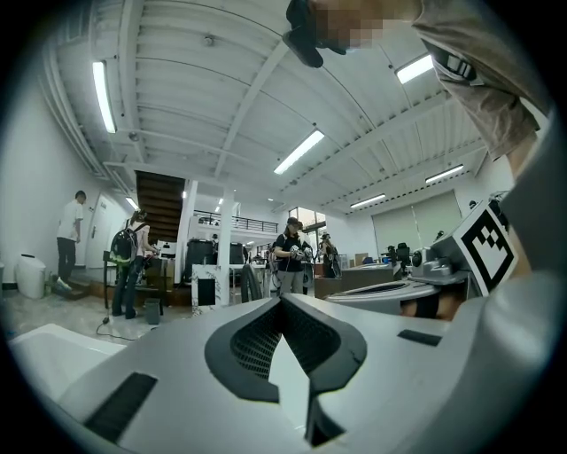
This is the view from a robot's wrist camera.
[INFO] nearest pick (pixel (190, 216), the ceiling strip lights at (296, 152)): the ceiling strip lights at (296, 152)
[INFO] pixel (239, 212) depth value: 498 cm
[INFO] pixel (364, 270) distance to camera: 100 cm
